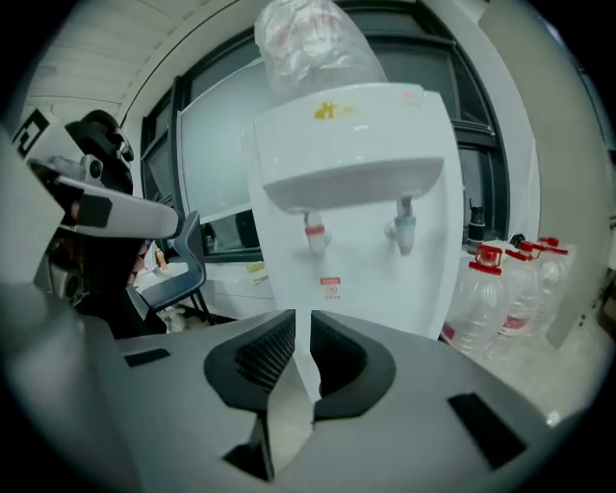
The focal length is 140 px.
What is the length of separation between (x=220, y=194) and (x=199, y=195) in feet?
0.927

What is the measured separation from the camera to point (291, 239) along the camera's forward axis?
0.226 m

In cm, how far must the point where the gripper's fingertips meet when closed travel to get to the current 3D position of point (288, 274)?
13.7

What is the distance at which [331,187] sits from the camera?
18.3cm

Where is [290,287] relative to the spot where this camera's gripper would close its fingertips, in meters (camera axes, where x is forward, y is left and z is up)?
(0.141, 0.022, -0.024)

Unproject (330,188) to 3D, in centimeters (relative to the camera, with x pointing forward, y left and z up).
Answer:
(18.4, -3.1, 7.3)

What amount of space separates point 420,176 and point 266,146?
0.205 m

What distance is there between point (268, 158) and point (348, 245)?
0.170m

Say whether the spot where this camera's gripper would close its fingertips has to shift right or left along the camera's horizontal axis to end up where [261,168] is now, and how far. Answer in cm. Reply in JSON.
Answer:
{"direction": "left", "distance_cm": 5.6}

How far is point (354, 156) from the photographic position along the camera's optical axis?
0.149 meters

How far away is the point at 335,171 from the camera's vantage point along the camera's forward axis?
0.164m

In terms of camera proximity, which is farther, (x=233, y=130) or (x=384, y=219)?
(x=233, y=130)

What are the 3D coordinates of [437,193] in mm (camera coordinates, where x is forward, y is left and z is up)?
(145, -168, 65)

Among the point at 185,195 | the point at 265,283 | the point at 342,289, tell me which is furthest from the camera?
the point at 185,195

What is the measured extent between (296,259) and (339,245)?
7.3cm

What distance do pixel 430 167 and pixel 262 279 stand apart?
75.5 cm

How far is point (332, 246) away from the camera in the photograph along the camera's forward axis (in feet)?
0.735

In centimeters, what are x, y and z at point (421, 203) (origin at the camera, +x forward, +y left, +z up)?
(16.3, -15.4, 5.4)

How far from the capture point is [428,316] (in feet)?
0.634

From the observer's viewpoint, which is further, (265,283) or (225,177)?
(225,177)

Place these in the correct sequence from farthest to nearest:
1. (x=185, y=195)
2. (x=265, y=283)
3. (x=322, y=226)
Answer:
(x=185, y=195), (x=265, y=283), (x=322, y=226)

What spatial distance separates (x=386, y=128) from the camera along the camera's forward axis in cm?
13.0

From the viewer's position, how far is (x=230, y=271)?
91.8 cm

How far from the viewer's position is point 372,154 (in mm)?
143

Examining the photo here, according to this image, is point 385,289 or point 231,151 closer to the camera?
point 385,289

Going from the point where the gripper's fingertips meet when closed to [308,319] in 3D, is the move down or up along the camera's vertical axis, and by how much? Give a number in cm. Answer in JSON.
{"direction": "down", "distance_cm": 9.4}

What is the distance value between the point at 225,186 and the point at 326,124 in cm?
114.4
